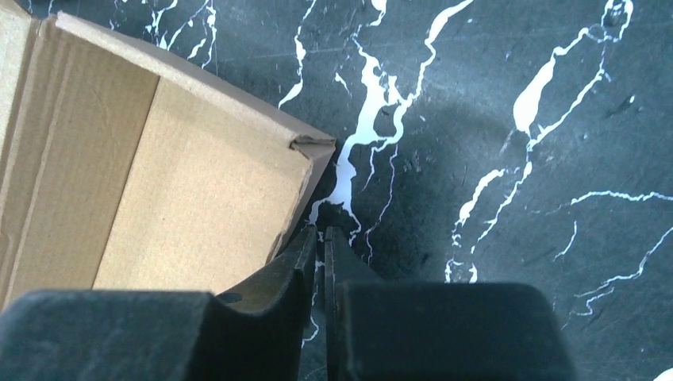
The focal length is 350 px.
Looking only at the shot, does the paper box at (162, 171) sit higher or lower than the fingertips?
higher
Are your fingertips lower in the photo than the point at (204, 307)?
no
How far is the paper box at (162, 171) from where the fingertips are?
0.084 m
